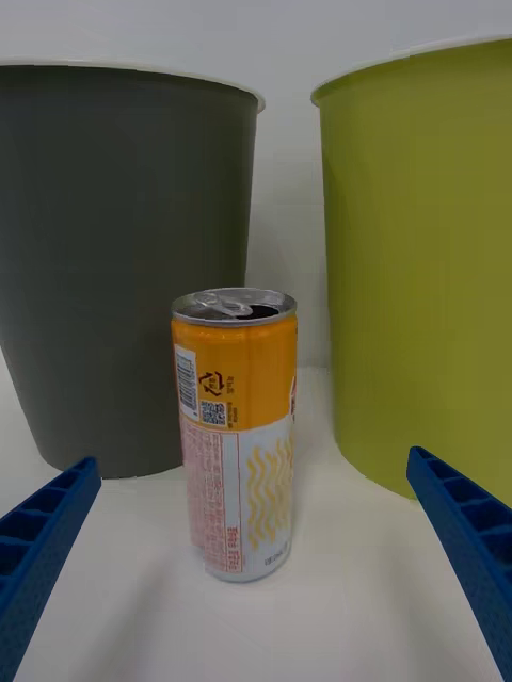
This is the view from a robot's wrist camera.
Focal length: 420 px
How far is the can from me, looking through this camera? (in cm) Number only.

16.8

How long is the can? (in cm) Number only.

14.1

The can: how wide? (in cm) Number only.

4.9

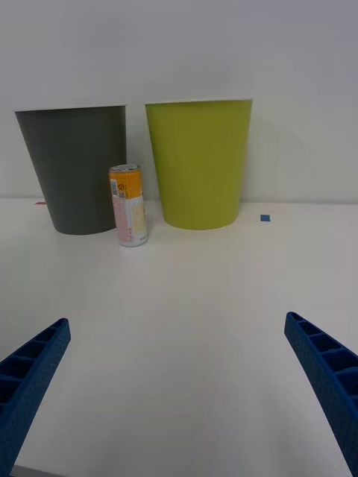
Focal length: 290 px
How far is the gray bin @ (74, 168) from me, looking through this camera? (in cm) Number only.

50.6

The green bin @ (199, 160): how wide? (in cm) Number only.

17.0

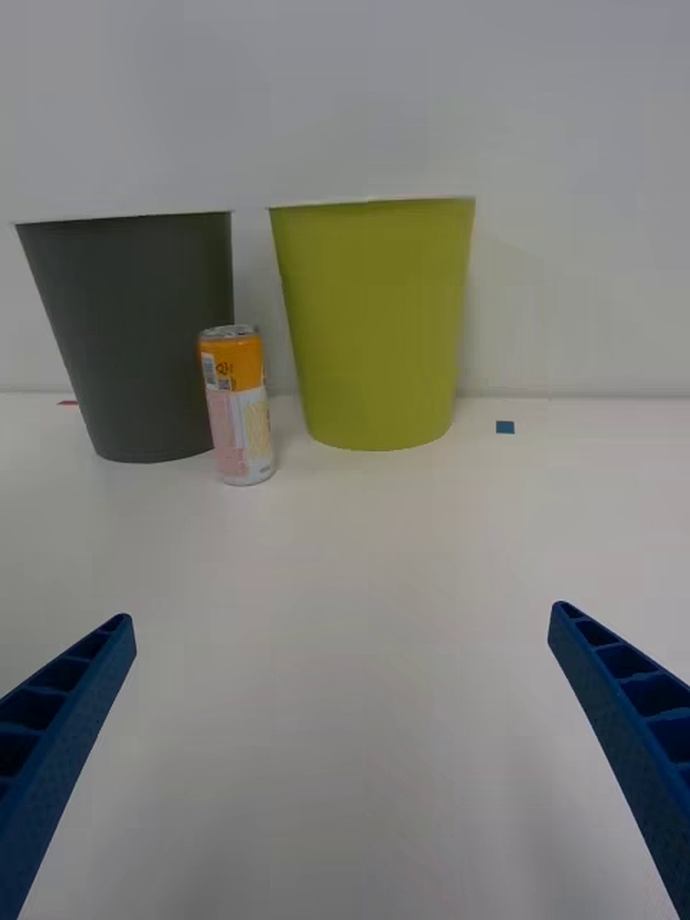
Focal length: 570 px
How far is the gray bin @ (132, 334) from me, looking through this camera? (in cm) Number only.

50.2

The light green bin @ (374, 324): how wide? (in cm) Number only.

17.2

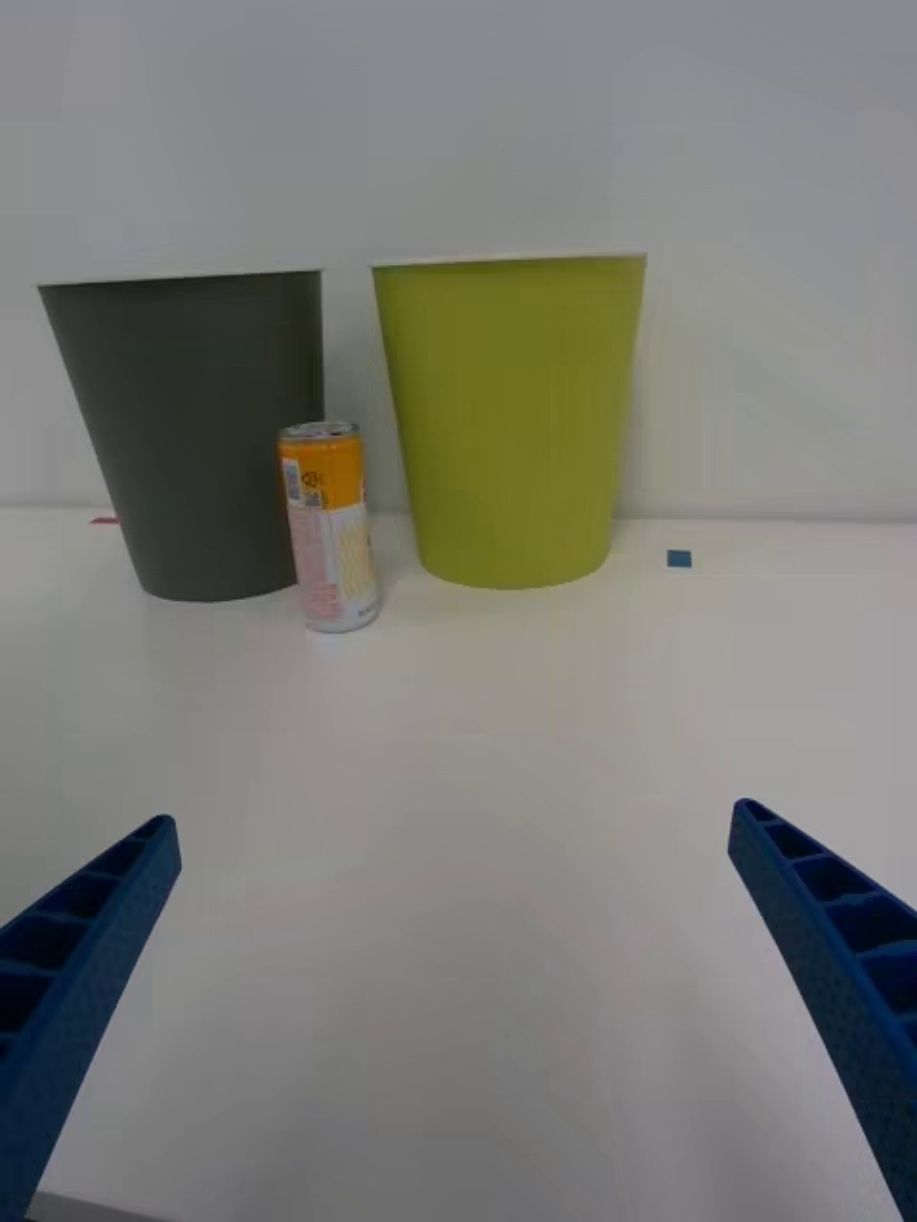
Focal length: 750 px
How far is the can from me, looking through this camera? (in cm) Number only.

48.0

